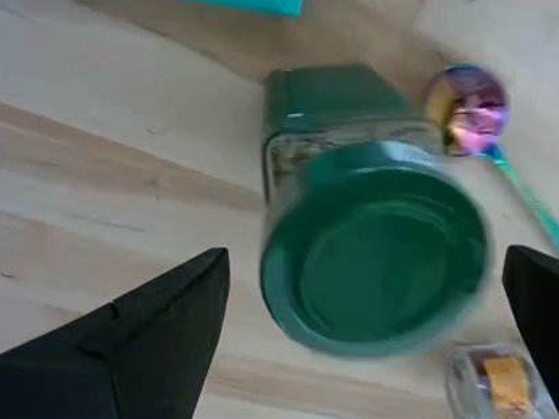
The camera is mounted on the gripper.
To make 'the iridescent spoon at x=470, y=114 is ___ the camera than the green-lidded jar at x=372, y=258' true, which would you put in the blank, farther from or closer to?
farther from

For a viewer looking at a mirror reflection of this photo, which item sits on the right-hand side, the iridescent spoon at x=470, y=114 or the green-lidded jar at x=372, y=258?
the green-lidded jar

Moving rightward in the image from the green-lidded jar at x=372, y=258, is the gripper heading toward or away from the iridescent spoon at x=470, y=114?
toward

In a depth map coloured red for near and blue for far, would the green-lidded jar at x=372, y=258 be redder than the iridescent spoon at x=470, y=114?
yes

